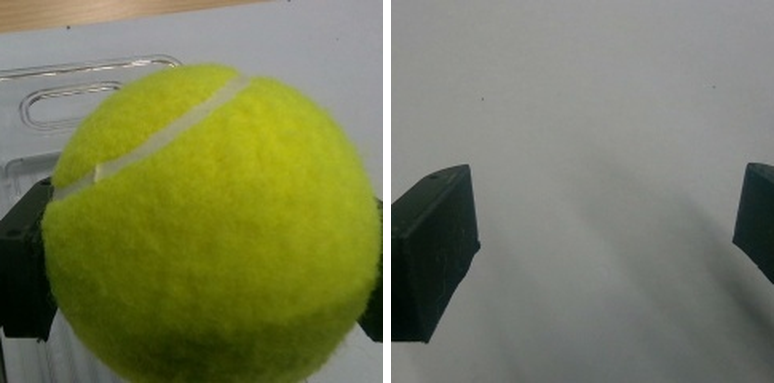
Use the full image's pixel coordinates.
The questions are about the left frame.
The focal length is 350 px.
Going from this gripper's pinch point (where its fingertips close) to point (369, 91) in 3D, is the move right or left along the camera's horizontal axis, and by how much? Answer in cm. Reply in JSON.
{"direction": "right", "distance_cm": 15.1}

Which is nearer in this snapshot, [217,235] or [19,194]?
[217,235]

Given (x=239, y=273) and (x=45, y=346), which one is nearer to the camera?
(x=239, y=273)

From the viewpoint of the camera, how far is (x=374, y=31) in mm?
339

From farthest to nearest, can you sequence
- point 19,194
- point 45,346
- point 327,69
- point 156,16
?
point 327,69 > point 156,16 > point 19,194 > point 45,346

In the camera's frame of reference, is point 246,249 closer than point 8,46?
Yes

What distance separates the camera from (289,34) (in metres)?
0.309

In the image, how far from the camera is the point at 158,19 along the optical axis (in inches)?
11.01

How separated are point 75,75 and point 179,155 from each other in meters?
0.141

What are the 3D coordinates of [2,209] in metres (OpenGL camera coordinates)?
(-0.111, -0.011, -0.193)

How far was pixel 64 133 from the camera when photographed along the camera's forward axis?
0.715 ft

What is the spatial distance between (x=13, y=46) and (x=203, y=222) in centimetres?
26.2

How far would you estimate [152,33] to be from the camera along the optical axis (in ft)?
0.895

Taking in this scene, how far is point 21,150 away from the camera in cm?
20.7

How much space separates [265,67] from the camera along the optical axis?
0.287m

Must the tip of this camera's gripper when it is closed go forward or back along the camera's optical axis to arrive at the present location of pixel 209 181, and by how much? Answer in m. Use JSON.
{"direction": "back", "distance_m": 0.073}

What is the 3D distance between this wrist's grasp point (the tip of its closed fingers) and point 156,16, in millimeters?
223

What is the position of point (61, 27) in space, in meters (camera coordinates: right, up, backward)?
(-0.100, 0.125, -0.255)

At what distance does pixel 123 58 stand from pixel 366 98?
0.202m

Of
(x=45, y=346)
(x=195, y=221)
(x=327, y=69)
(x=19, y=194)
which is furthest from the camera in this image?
(x=327, y=69)

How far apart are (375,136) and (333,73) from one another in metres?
0.063

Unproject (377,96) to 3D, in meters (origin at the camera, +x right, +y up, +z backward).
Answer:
(0.155, 0.080, -0.308)

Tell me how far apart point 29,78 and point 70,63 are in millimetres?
106

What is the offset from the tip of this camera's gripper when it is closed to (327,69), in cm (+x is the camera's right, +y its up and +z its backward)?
(11.6, 10.5, -19.3)

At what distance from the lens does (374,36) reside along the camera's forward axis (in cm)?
33.6

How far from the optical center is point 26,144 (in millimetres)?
210
